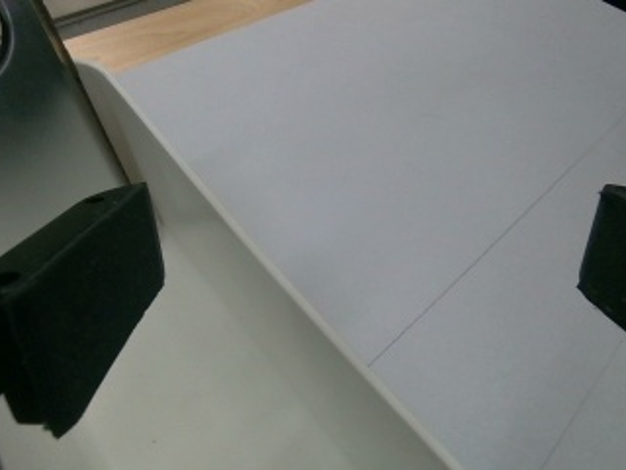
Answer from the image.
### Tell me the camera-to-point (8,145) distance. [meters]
About 0.197 meters

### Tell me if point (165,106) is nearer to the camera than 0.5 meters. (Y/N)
Y

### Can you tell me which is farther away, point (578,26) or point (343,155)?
Point (578,26)

